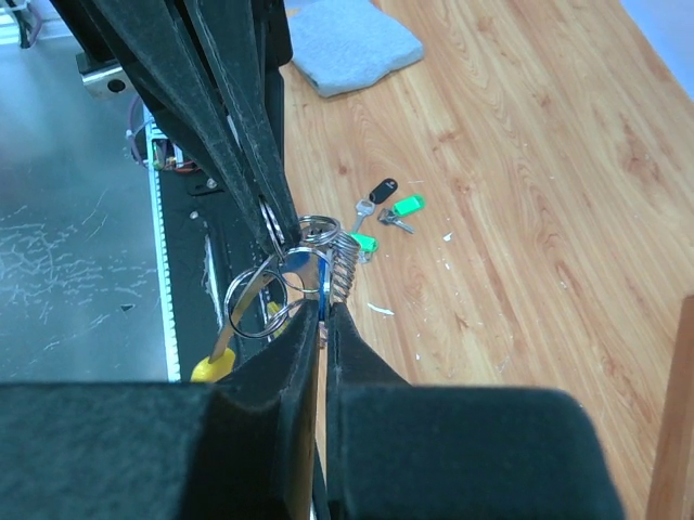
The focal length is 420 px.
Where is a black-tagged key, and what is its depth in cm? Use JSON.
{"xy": [386, 189], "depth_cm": 58.7}
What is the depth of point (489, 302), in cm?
53.0
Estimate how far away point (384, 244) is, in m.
0.557
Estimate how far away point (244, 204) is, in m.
0.122
